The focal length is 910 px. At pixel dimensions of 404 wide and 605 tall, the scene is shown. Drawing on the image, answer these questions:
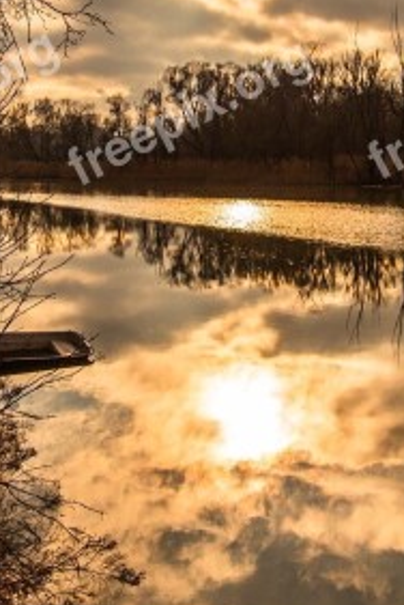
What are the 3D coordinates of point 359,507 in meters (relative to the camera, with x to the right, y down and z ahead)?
(1.34, 1.70, 7.92)

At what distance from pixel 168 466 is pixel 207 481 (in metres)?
0.58

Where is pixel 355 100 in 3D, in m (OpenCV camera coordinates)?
(12.52, -16.39, 72.34)

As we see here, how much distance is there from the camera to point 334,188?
5370cm

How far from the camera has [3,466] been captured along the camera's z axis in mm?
7568

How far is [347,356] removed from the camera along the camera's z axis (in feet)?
44.6

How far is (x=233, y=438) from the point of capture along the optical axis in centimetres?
991

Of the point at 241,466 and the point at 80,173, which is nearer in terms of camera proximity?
the point at 241,466

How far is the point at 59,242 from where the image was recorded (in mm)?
31671

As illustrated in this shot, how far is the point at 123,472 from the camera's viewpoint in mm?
8878

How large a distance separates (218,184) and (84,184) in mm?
14976

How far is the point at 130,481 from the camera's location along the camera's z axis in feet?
28.4

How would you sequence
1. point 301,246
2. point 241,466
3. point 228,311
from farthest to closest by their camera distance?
point 301,246
point 228,311
point 241,466

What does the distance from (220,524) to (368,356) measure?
6450 mm

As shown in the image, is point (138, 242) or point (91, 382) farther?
point (138, 242)

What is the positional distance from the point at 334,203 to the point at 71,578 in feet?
119

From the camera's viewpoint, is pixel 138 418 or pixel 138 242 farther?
pixel 138 242

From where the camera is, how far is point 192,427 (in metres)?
10.3

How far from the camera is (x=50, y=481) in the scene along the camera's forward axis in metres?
8.55

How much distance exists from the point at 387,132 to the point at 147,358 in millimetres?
58385

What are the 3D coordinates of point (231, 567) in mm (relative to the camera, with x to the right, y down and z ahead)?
(217, 1883, 6888)

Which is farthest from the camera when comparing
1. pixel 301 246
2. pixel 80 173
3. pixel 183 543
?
pixel 80 173

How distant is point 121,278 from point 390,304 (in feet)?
25.9
